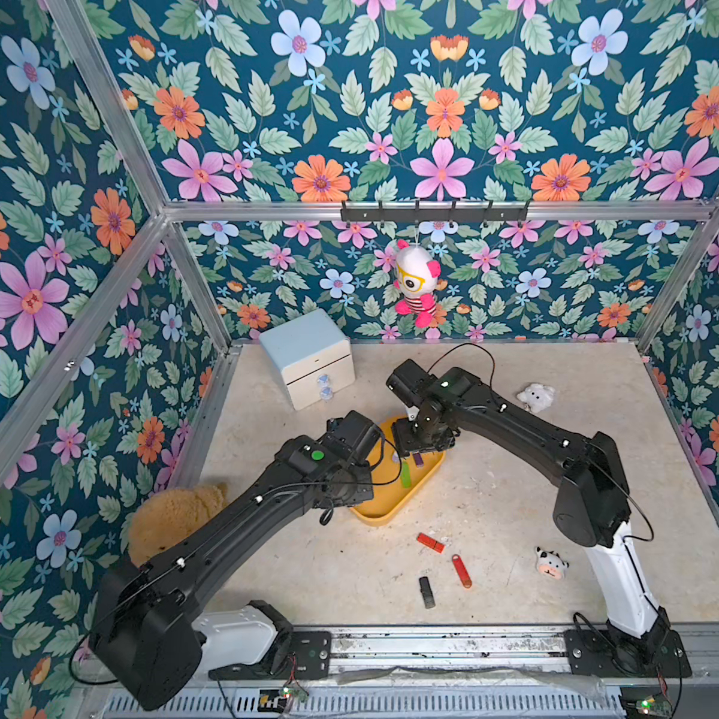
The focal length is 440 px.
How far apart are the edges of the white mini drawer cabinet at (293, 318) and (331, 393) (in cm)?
20.0
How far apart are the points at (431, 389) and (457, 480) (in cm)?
36.9
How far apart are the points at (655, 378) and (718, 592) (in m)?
0.57
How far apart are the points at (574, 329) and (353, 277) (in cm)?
63.6
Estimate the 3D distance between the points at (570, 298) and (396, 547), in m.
0.77
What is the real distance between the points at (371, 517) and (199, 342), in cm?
68.4
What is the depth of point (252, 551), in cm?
48.9
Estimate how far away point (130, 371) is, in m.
0.89
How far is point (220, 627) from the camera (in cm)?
53.7
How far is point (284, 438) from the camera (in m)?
1.04
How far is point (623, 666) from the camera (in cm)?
72.1
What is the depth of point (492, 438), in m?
0.62
